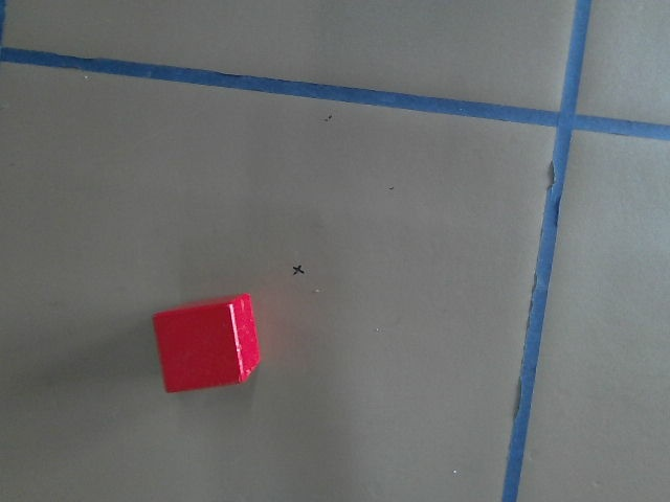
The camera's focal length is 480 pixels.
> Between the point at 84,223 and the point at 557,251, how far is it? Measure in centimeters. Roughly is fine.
approximately 33 cm
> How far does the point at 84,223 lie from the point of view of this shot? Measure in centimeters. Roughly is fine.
approximately 34 cm
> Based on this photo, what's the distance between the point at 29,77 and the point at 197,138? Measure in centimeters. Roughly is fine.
approximately 13 cm
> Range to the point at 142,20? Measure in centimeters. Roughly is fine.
approximately 33 cm
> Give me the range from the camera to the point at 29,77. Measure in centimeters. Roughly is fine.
approximately 34 cm
